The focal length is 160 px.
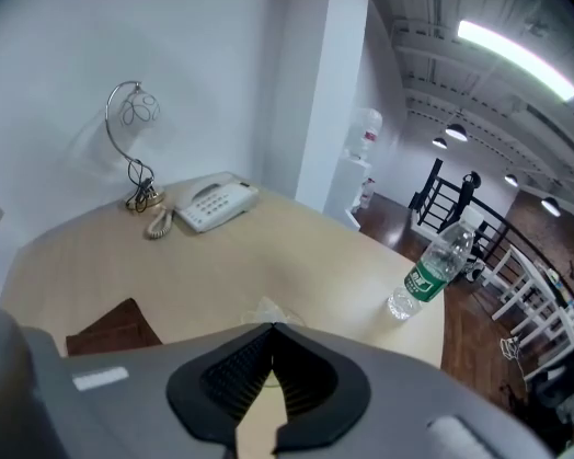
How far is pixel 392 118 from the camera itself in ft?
10.596

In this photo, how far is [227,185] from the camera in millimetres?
484

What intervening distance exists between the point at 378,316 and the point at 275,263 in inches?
8.86

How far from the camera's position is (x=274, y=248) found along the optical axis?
37.3 cm

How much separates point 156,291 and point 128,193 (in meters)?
0.534

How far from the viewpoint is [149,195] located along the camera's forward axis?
0.437m

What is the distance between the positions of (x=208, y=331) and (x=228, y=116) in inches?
34.08

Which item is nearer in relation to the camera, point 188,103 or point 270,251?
point 270,251

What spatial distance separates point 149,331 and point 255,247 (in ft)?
0.852

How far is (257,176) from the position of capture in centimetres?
104.1

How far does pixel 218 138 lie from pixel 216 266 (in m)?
0.683

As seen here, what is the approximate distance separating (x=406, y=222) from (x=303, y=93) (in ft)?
10.654

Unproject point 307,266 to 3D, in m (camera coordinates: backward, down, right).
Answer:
(-0.340, 0.078, 0.043)

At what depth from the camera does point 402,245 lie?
86.26 inches

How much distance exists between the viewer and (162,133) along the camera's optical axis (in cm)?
50.0

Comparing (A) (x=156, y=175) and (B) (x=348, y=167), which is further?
(B) (x=348, y=167)

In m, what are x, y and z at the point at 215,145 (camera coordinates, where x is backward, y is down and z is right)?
(-0.711, -0.411, -0.336)

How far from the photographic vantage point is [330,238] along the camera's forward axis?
443mm

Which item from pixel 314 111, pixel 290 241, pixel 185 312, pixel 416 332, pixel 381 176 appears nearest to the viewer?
pixel 185 312

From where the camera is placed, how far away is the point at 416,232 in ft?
8.187

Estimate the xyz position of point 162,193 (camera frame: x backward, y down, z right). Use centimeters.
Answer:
(-49.2, -13.6, -43.6)

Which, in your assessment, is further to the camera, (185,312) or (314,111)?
(314,111)

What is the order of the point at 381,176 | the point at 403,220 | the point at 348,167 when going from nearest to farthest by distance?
the point at 348,167, the point at 403,220, the point at 381,176
